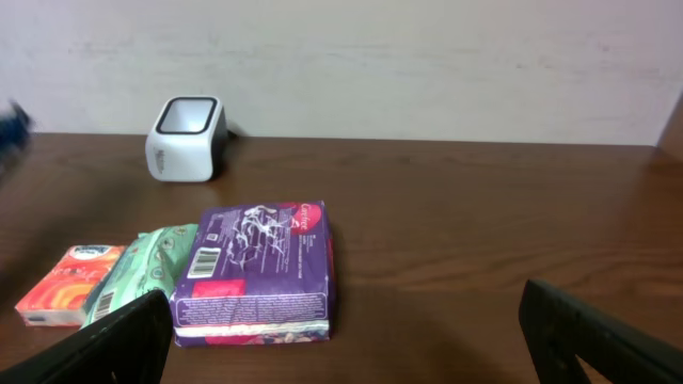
Does a band rising from the image's bottom edge touch the purple pack before it touches the scanner?
=> Yes.
Would the lens need a shorter focus distance for the scanner than for the purple pack?
=> No.
